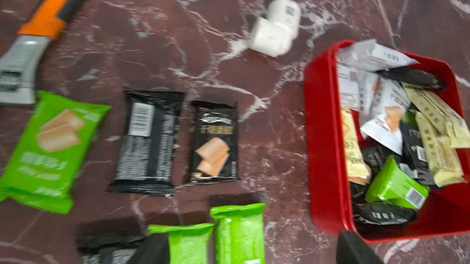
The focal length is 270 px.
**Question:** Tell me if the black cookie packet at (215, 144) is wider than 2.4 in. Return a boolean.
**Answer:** False

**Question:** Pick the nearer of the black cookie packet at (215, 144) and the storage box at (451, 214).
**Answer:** The black cookie packet.

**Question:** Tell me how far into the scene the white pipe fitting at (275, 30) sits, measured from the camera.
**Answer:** 11.1 in.

